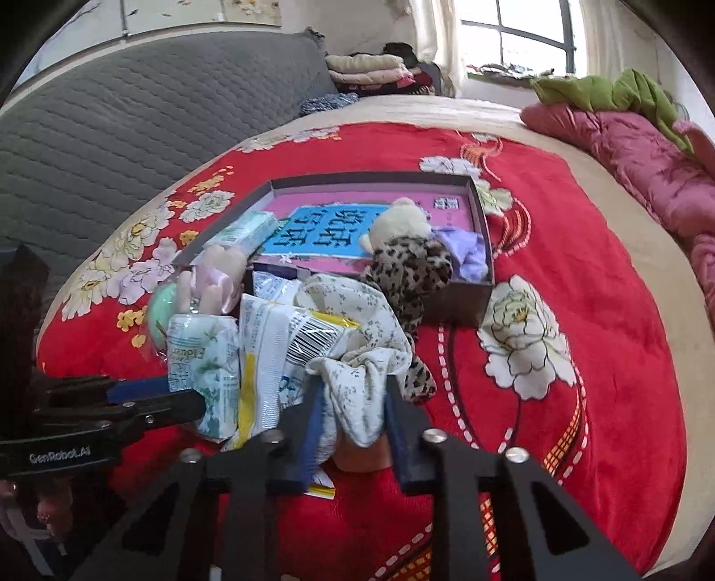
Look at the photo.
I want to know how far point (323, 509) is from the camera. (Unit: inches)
4.7 in.
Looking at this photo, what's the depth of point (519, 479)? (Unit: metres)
0.054 m.
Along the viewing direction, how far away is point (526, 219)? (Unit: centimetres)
27.1 cm.
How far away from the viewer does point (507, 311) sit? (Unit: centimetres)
17.7 cm.
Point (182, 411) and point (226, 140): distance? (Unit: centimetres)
100.3 cm.
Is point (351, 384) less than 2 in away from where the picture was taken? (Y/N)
N.
